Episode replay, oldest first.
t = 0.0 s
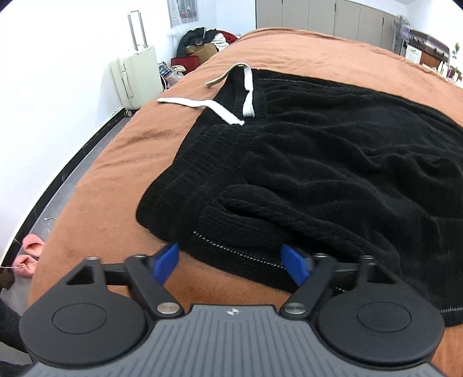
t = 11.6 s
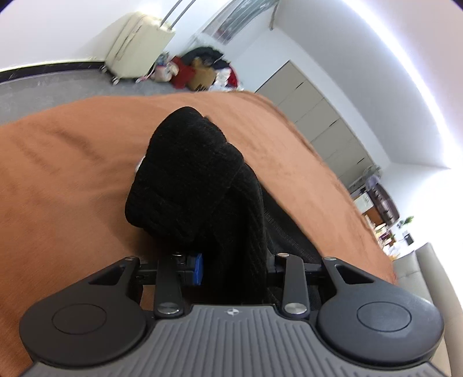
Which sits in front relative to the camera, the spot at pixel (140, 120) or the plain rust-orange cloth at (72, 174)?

the plain rust-orange cloth at (72, 174)

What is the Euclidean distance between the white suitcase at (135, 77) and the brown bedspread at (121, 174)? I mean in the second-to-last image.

1.408 metres

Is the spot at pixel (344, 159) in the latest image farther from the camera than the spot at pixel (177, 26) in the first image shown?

yep

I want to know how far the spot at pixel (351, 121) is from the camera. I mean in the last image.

2.912 metres

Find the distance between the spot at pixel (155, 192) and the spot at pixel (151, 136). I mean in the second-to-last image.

0.149 metres

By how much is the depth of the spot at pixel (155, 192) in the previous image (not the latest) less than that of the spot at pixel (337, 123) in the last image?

2.809 metres

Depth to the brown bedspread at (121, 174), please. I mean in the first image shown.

0.239 metres

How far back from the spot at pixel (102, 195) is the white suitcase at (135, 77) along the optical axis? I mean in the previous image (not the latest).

1.052 metres

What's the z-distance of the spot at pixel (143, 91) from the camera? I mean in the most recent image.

1.424 metres

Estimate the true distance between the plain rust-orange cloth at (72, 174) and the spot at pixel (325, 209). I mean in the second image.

0.750 metres

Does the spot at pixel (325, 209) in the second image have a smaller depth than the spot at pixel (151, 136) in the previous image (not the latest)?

nope

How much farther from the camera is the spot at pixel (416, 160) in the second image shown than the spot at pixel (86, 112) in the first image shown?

1.153 metres

